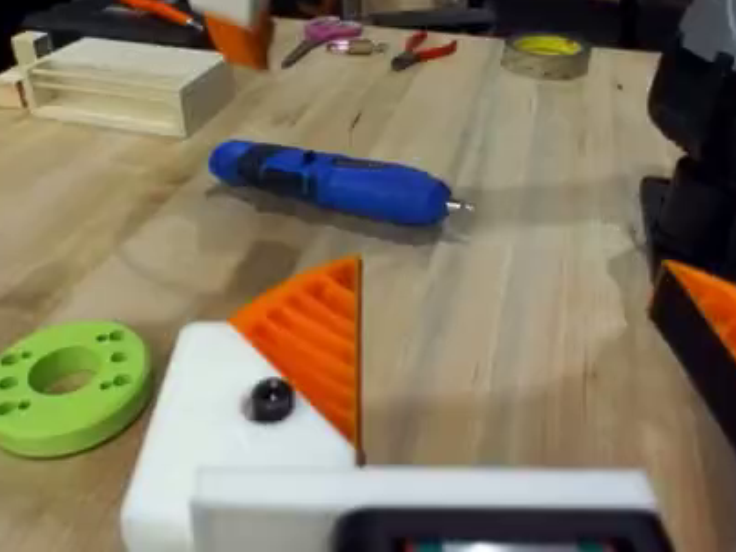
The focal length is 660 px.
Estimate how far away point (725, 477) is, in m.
0.331
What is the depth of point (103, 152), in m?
0.627
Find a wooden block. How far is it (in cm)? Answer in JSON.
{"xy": [119, 83], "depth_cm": 66.1}
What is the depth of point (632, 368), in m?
0.395
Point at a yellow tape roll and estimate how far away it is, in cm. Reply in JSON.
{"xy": [546, 55], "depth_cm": 79.4}
